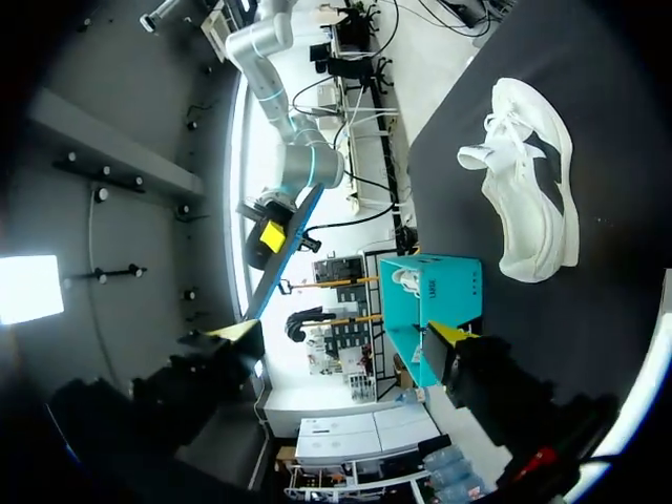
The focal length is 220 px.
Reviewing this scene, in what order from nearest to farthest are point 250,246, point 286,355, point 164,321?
point 250,246
point 164,321
point 286,355

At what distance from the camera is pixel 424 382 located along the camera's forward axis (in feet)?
1.329

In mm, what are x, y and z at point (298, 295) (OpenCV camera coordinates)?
(-650, 746, 3295)

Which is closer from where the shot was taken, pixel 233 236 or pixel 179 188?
pixel 179 188

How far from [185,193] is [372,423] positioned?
13.770 ft

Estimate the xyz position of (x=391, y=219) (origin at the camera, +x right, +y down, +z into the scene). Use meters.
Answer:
(0.753, -0.406, 3.265)

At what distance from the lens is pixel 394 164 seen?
126.20 inches

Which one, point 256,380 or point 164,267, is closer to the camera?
point 164,267

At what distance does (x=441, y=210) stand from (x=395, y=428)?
9.886 ft

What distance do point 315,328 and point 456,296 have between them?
3168 mm

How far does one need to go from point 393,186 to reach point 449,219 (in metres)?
2.953

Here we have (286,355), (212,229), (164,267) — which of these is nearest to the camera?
(164,267)

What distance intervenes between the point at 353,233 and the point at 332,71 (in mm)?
2337

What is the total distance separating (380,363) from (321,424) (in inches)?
55.41

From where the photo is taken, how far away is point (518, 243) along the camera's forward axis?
21.2cm

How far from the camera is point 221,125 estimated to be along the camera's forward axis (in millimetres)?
2927

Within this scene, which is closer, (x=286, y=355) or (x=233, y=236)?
(x=233, y=236)

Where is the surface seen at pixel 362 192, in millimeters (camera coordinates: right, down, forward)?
(331, -832, 3318)

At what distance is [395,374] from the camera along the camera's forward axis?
125.26 inches

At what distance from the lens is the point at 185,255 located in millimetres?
2822

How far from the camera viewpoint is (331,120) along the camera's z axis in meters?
3.059

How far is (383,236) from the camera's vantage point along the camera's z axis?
10.713ft

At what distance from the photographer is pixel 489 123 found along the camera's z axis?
207 mm
